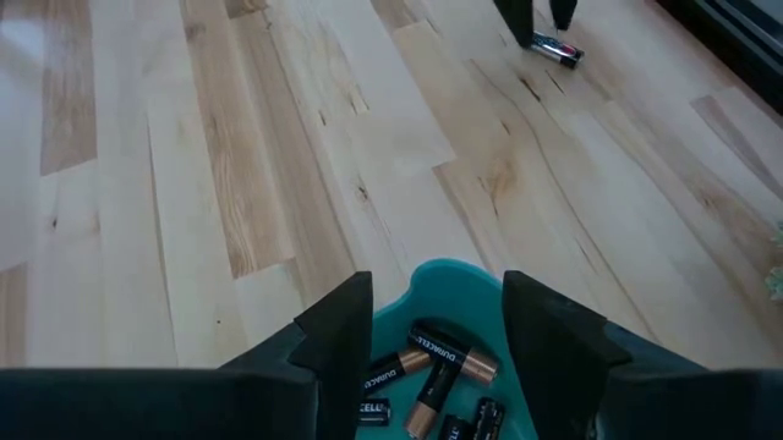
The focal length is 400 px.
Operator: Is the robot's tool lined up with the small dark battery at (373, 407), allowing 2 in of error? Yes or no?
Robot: no
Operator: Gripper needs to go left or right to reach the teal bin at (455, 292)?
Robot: right
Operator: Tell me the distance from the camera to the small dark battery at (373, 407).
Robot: 8.3 in
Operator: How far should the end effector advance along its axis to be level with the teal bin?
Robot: 2.7 in
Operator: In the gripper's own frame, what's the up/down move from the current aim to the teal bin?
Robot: down: 1.7 in
